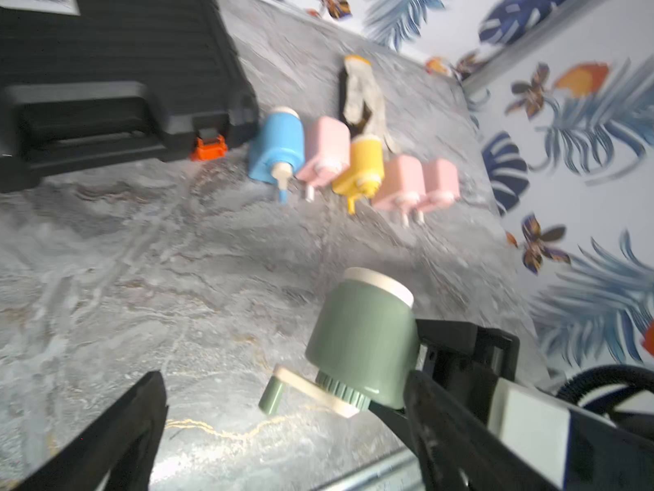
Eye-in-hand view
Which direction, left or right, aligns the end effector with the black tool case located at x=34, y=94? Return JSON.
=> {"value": "left"}
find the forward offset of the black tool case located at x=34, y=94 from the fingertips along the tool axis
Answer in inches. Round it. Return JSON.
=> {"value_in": 8}
